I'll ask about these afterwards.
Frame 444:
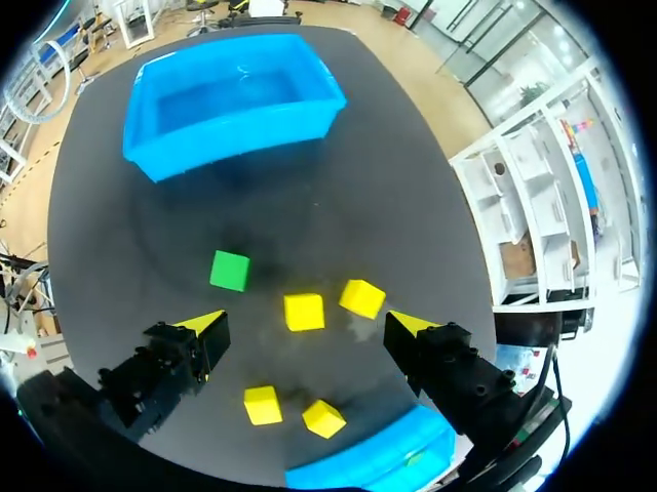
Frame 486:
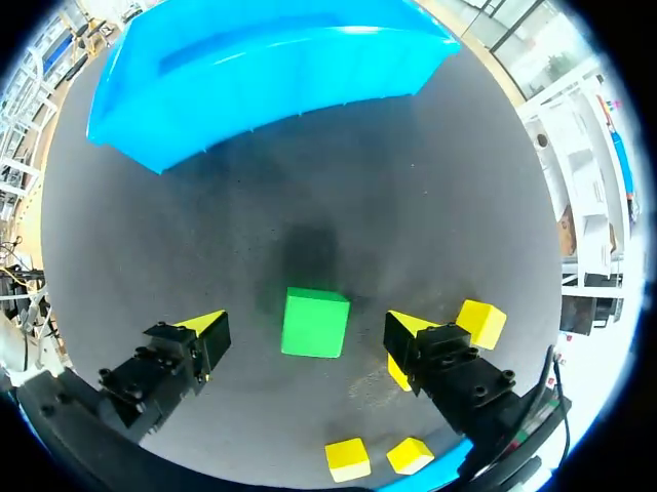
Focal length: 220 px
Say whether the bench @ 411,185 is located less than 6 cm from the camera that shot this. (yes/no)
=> no
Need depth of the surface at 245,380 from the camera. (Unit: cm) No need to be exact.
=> roughly 11 cm
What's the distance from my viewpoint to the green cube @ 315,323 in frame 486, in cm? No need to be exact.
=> roughly 9 cm
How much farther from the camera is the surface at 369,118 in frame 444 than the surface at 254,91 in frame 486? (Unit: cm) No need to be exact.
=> 19 cm
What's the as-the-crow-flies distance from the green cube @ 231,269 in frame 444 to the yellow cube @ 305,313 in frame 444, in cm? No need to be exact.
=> roughly 7 cm
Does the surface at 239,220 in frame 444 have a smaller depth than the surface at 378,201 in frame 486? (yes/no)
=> no
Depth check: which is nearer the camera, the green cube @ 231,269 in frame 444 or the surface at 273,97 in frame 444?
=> the green cube @ 231,269 in frame 444
